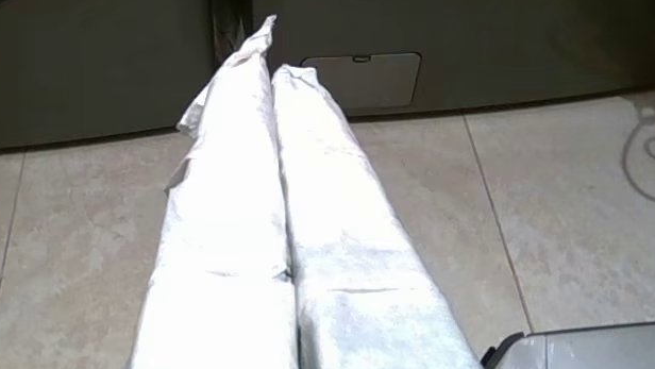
- camera depth of point (404, 114): 1.100 metres
- depth to point (151, 87): 0.962 metres
- depth of point (223, 0): 0.914 metres
- depth to point (503, 36): 0.972 metres
- camera range to point (14, 222): 0.958 metres
- point (566, 194) camera range: 1.034 metres
